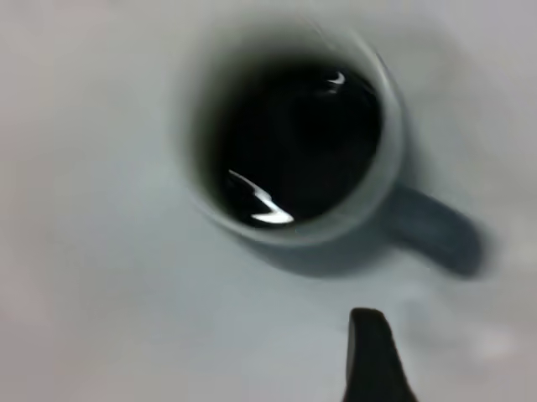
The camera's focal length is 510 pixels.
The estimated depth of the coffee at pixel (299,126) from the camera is 28.5 cm.
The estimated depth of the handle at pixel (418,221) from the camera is 25.4 cm.
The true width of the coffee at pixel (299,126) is 9.2 cm.
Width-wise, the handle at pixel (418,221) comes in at 2.6 cm.
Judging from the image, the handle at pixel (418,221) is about 5.0 cm long.
